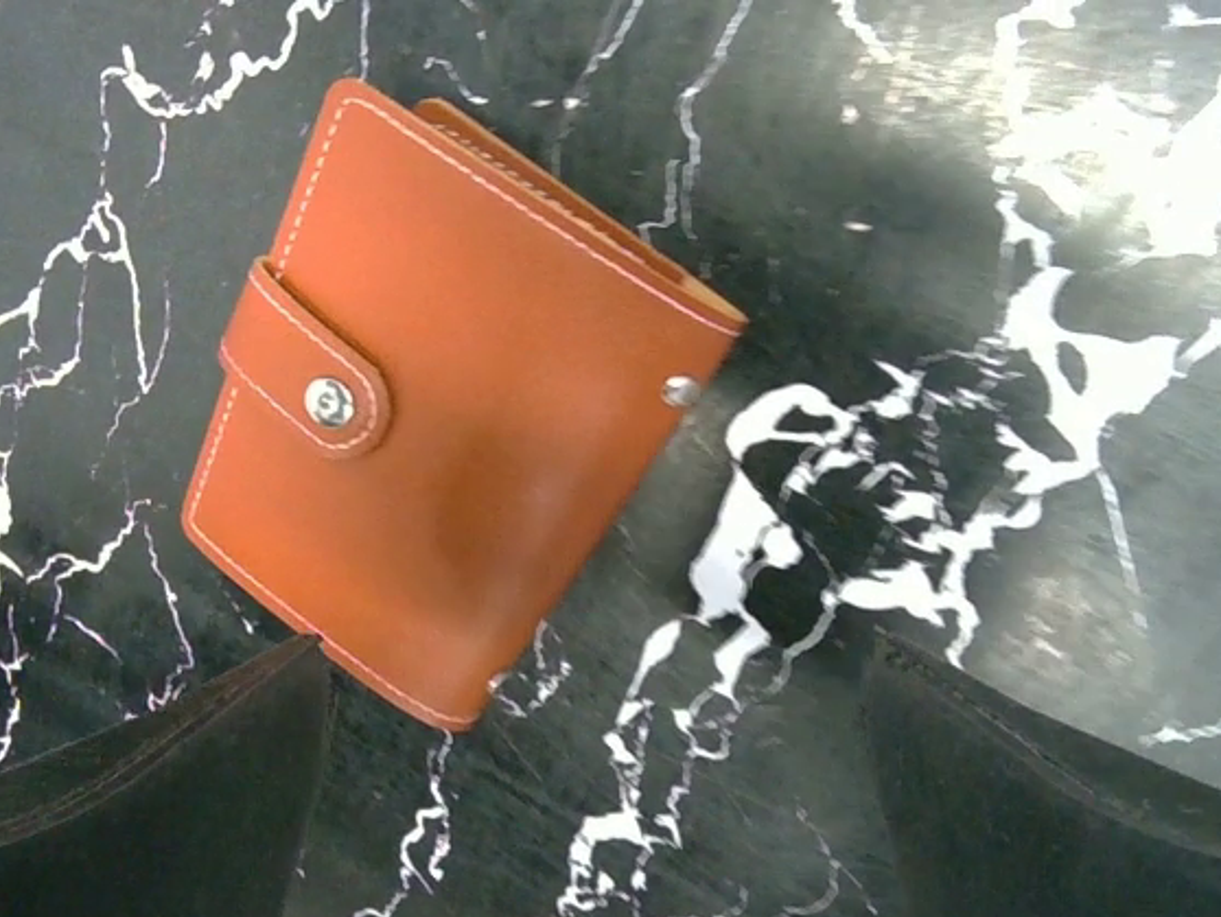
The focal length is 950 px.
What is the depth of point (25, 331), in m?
0.214
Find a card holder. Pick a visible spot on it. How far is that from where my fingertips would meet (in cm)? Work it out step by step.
Where the fingertips would meet: at (593, 656), depth ≈ 14.9 cm
Card holder: at (471, 351), depth ≈ 17.0 cm
Forward = object depth - fingertip depth = 17.0 - 14.9 = 2.1 cm
Right of the fingertips ≈ -2.2 cm
Down from the fingertips ≈ -5.2 cm
Straight-line distance = √(forward² + right² + down²) = √(2.1² + (-2.2)² + (-5.2)²) = 6.0 cm
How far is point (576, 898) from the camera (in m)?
0.225
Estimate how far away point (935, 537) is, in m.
0.174
